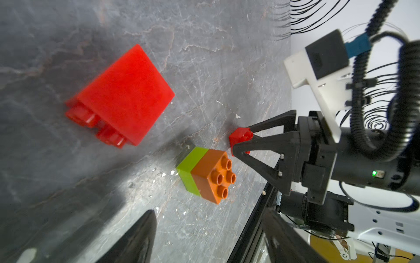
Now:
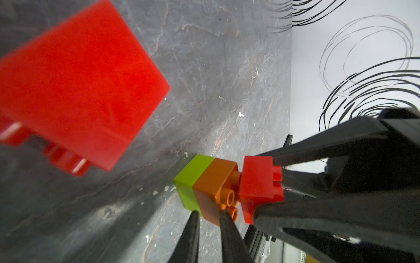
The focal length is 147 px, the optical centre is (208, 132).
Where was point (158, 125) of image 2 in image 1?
[166, 123]
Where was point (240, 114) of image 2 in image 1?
[237, 116]
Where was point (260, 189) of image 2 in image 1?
moved
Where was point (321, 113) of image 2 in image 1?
hidden
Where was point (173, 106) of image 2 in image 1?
[177, 108]
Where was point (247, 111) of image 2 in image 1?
[244, 113]
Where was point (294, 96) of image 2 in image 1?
[295, 100]
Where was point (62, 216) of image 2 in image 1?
[103, 181]
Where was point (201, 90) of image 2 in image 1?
[200, 95]
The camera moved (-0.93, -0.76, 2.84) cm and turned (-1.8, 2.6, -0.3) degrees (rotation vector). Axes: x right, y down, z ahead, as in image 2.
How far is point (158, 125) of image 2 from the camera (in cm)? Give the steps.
Same point in image 1: (166, 123)
Lens distortion: small
Without the rotation = (166, 123) rotated by (1.8, -2.6, 0.3) degrees = (159, 118)
Disparity in y = 118 - 125 = -7 px, too small to triangulate
Depth by eye ~ 9.6 cm
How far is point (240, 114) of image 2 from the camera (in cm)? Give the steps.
Same point in image 1: (237, 116)
Lens distortion: small
Without the rotation = (237, 116) rotated by (1.8, -2.6, 0.3) degrees = (230, 112)
Disparity in x = 230 - 240 = -10 px
Pixels from centre = 230 - 208 = 22 px
Depth = (focal length * move right - pixels from centre * move ahead) / disparity = (147 * (-0.93) - 22 * 2.84) / (-10) = (-136.71 - 62.48) / (-10) = -199.19 / (-10) = 19.9 cm
